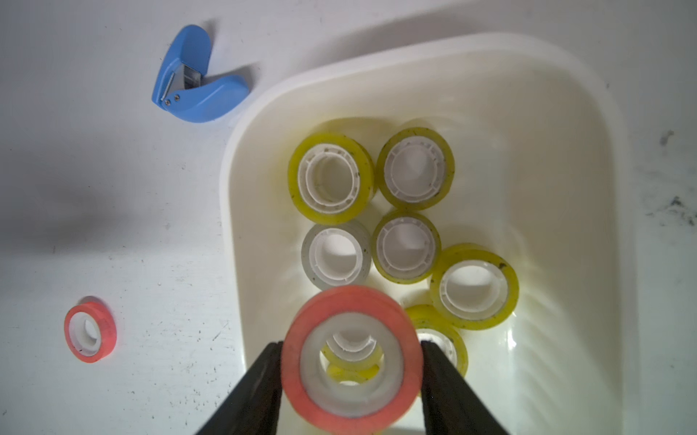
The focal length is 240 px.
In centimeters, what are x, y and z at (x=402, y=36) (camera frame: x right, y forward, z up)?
(3.5, 15.9, 10.9)

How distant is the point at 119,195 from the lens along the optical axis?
0.704ft

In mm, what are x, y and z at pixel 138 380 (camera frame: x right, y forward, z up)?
(-193, 225, -142)

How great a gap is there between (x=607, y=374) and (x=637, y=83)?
14.6 centimetres

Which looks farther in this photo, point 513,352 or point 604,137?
point 513,352

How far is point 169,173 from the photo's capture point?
0.665ft

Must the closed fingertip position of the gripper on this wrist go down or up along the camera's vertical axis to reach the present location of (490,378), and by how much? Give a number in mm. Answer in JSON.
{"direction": "down", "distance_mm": 51}

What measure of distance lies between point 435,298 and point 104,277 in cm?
28.8

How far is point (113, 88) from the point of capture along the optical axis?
8.19 inches

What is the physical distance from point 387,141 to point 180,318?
0.720 ft

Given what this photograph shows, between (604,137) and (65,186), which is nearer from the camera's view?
(604,137)

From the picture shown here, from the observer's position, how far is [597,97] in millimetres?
95

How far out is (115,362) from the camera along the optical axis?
229mm

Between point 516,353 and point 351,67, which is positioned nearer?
point 351,67

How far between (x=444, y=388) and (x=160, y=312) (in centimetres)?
24.3

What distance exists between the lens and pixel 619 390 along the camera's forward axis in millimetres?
98

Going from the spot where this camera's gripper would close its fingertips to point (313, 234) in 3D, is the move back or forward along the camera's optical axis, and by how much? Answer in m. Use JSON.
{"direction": "forward", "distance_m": 0.064}

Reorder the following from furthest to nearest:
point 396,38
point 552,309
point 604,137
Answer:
point 396,38
point 552,309
point 604,137

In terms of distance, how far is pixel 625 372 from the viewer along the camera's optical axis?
0.096m

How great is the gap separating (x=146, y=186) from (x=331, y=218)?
178mm

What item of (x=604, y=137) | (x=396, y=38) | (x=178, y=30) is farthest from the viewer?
(x=178, y=30)

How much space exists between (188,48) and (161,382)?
0.260m

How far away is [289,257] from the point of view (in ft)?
0.544

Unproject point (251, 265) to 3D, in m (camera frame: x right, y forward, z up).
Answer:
(-0.052, 0.132, -0.025)

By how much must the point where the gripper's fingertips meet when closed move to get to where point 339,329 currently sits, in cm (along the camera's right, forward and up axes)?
(-0.4, -0.7, 1.2)

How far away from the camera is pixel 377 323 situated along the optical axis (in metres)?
0.087

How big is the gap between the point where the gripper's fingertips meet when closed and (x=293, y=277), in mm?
85
